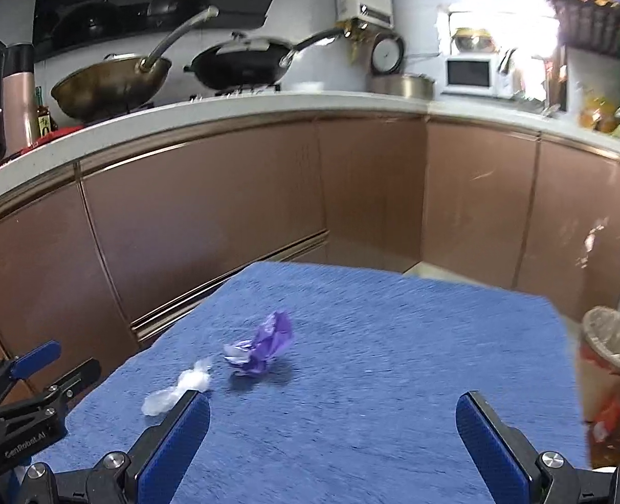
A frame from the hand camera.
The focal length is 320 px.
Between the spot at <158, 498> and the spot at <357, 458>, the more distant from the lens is the spot at <357, 458>.
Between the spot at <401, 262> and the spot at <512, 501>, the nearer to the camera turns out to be the spot at <512, 501>.
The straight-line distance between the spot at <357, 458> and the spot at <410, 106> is 1091 mm.
